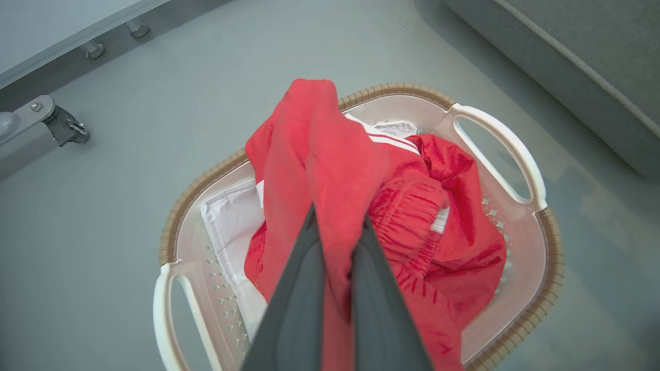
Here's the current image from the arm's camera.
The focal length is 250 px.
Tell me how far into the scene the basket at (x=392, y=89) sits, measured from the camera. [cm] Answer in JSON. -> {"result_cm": 24.3}
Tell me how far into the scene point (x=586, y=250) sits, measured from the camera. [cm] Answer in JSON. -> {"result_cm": 32.4}
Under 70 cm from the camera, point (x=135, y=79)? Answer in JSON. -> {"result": true}
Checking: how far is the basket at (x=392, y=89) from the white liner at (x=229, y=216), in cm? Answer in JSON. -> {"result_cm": 20.1}
